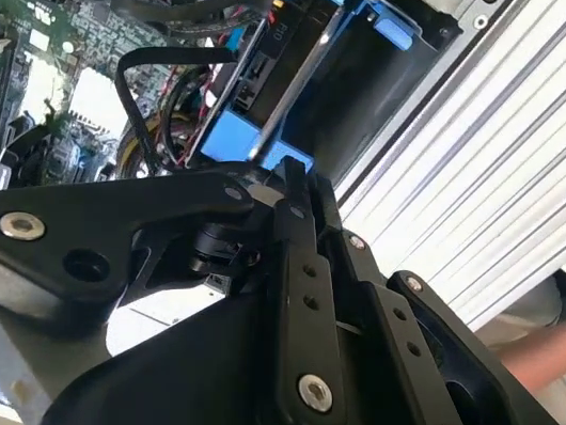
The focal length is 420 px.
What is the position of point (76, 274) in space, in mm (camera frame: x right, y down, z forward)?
(-34, 10, 71)

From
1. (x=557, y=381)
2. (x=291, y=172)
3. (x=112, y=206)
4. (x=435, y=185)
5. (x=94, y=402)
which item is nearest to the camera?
(x=94, y=402)

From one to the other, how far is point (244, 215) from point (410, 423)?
0.205 feet

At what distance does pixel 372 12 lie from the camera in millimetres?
190

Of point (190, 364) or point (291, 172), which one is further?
point (291, 172)

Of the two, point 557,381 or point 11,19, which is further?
point 557,381

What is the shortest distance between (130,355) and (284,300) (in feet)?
0.096

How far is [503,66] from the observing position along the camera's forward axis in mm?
316

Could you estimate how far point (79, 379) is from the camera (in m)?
0.061

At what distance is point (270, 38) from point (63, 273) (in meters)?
0.144

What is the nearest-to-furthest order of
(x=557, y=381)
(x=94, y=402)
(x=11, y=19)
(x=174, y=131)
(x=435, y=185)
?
(x=94, y=402)
(x=174, y=131)
(x=11, y=19)
(x=435, y=185)
(x=557, y=381)

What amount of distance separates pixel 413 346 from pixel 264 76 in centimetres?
14.0

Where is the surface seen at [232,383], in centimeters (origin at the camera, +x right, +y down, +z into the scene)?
(-0.8, 2.8, 7.0)

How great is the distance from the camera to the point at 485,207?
385 mm

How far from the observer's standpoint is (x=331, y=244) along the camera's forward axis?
127 millimetres

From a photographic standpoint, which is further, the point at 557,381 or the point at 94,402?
the point at 557,381

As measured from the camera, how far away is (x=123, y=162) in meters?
0.295

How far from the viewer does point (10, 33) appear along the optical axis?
0.319 metres

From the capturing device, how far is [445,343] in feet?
0.341

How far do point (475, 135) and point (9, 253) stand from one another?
35.6 centimetres

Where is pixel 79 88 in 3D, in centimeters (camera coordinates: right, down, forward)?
(-16.2, -9.9, 33.3)

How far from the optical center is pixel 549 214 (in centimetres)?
38.2

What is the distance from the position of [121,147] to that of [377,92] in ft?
0.588
